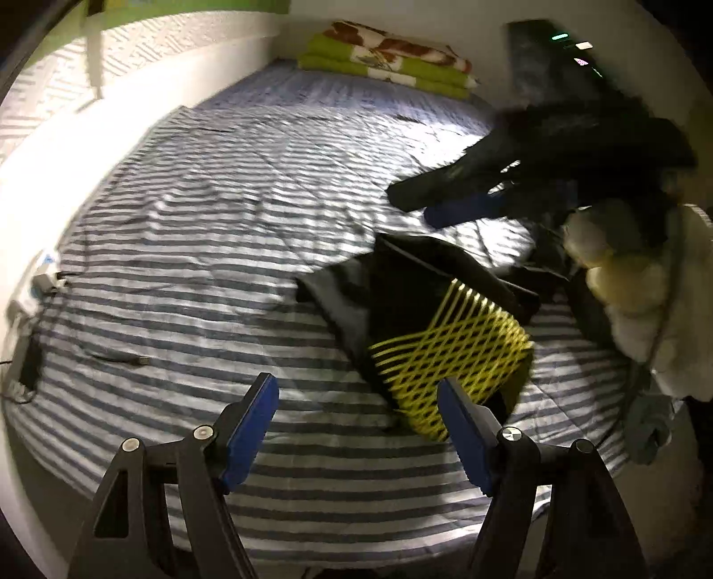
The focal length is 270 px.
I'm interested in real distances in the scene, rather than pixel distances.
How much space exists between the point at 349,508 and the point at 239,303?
0.248 metres

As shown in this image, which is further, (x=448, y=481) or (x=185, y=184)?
(x=185, y=184)

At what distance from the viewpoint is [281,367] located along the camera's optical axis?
0.879 feet

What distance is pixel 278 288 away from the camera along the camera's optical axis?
315mm

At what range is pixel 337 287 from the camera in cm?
31.2

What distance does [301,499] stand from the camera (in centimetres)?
20.2

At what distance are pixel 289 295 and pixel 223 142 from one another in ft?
1.457

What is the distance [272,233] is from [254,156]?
0.772ft

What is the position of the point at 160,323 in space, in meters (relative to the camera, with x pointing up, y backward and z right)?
(-0.023, -0.263, -0.235)

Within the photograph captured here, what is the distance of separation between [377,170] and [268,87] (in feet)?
2.439

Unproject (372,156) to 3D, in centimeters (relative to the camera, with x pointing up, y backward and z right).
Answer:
(30.6, -51.1, 2.8)

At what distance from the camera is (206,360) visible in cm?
25.5

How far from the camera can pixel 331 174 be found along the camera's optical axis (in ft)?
1.484

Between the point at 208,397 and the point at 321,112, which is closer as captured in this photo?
the point at 208,397

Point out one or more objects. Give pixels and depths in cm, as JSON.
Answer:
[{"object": "striped bedspread", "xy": [222, 249], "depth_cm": 33.1}]

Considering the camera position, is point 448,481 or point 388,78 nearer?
point 448,481

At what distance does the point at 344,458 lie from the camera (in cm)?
23.0

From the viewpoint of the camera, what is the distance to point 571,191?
0.110 metres
